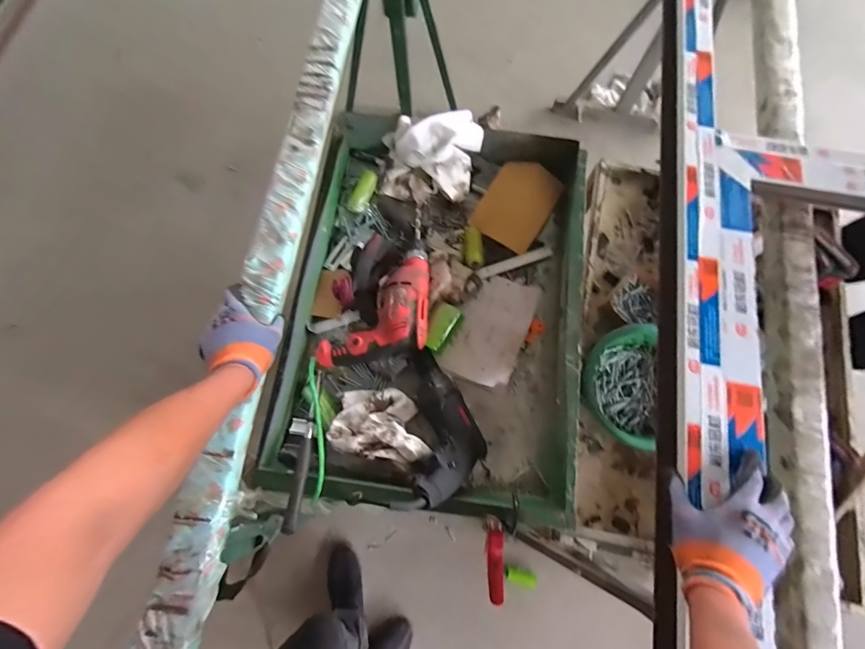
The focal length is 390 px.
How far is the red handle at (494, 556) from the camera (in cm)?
69.4
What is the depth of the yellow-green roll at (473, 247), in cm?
75.0
